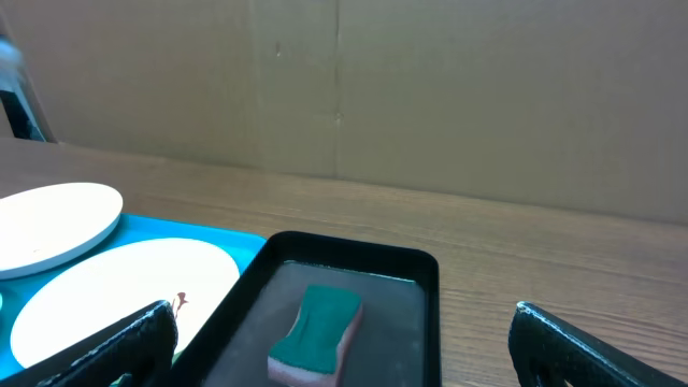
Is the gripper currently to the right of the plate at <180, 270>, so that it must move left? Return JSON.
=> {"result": true}
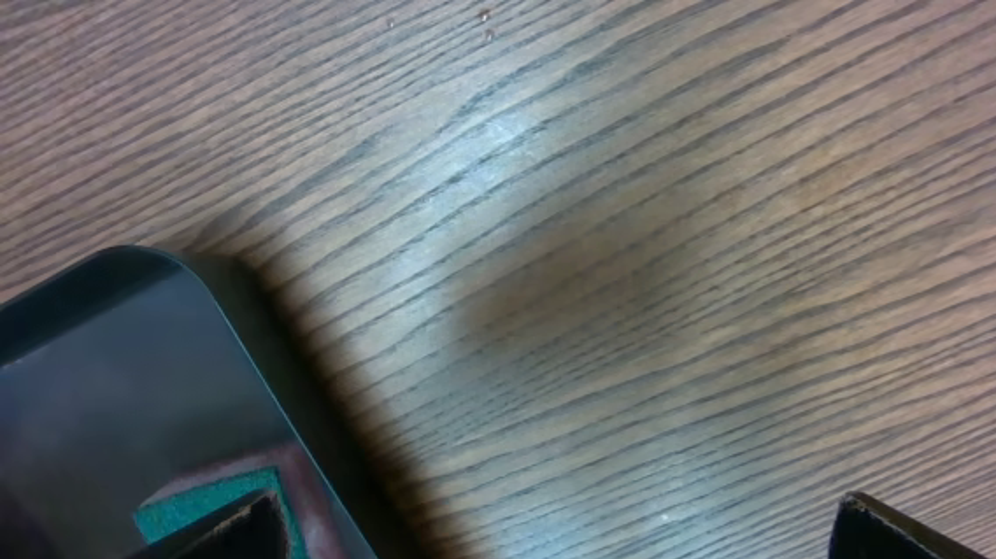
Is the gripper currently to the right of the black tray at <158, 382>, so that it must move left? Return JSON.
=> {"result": true}
